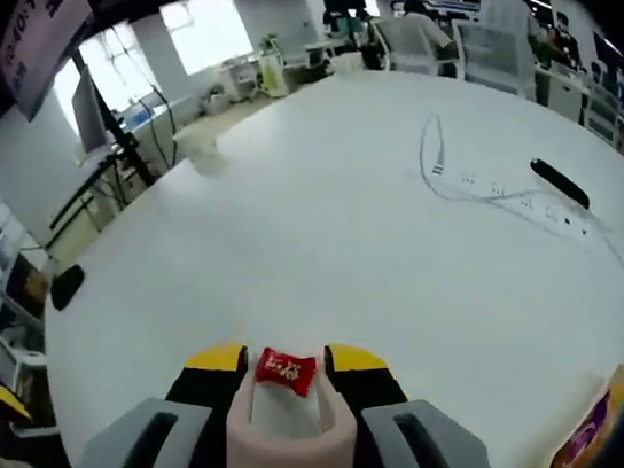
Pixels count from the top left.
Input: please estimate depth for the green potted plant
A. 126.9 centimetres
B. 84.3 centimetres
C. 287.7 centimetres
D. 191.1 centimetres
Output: C
